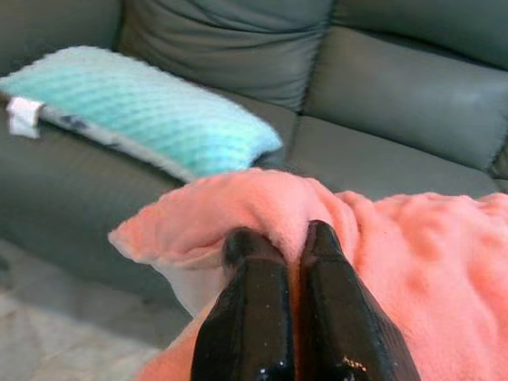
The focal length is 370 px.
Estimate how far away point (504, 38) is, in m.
0.872
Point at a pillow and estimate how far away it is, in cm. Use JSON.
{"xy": [102, 94], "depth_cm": 61.5}
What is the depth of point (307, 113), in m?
0.998
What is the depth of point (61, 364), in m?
0.855
